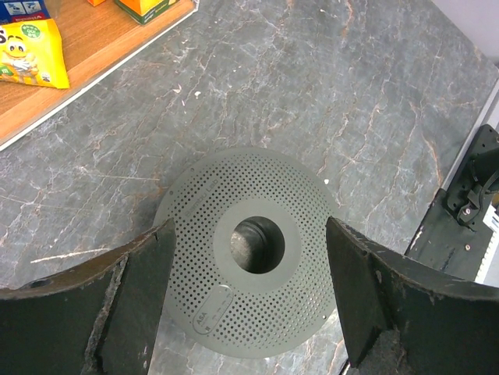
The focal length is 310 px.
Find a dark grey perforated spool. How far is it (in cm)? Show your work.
Position in the image: (257, 313)
Endpoints: (244, 357), (245, 148)
Size in the image = sqrt((245 - 244)^2 + (357 - 148)^2) = 209 px
Real size ≈ 19.4 cm
Distance = focal length * real size / size in the image = 310 * 19.4 / 209 = 28.8 cm
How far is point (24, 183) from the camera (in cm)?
30.4
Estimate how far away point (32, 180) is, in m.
0.307
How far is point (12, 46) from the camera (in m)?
0.292
